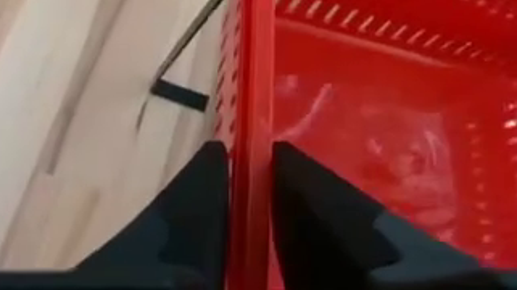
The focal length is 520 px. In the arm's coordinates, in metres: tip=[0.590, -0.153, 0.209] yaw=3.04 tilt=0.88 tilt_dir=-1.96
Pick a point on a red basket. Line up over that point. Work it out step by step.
Red basket: pixel (477, 70)
Where the gripper would land: (253, 159)
Offset right in the picture ~ 0.134 m
Offset up in the picture ~ 0.071 m
Picture right, in the arm's axes = (cos(yaw), sin(yaw)) = (cos(3.04), sin(3.04)) = (-0.995, 0.101)
Picture up, in the arm's axes = (-sin(yaw), cos(yaw)) = (-0.101, -0.995)
Move = offset right * picture right + offset up * picture up = 0.134 * (-0.995, 0.101) + 0.071 * (-0.101, -0.995) = (-0.141, -0.057) m
Target = tip + move = (0.590, -0.153) + (-0.141, -0.057) = (0.449, -0.210) m
Distance to move = sqrt((-0.141)**2 + (-0.057)**2) = 0.152 m
Already lined up (within 0.02 m)? 0.152 >= 0.02, so no
